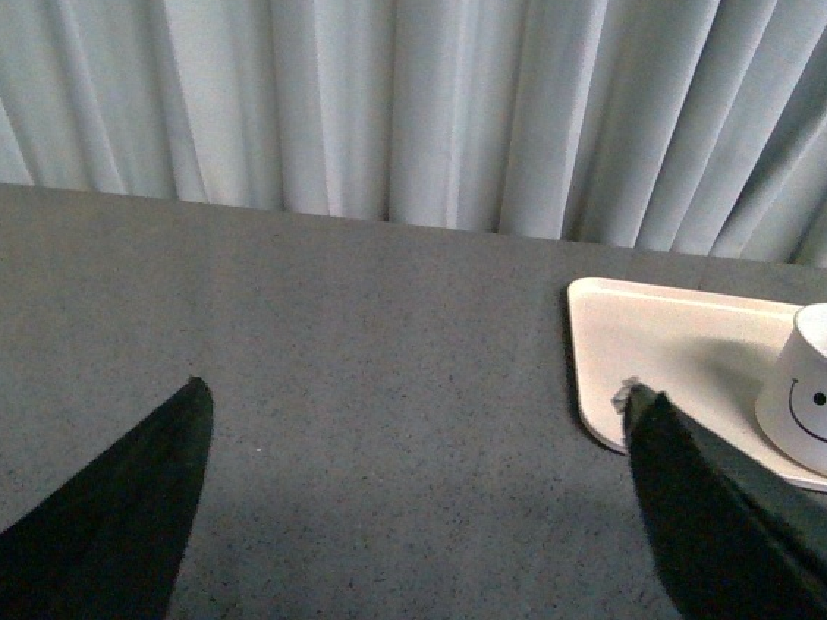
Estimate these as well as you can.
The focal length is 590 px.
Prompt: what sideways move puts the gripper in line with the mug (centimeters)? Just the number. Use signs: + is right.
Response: 28.0

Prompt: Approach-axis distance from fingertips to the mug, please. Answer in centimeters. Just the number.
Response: 21.3

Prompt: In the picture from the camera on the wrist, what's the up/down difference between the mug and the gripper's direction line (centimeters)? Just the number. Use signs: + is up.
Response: -19.9

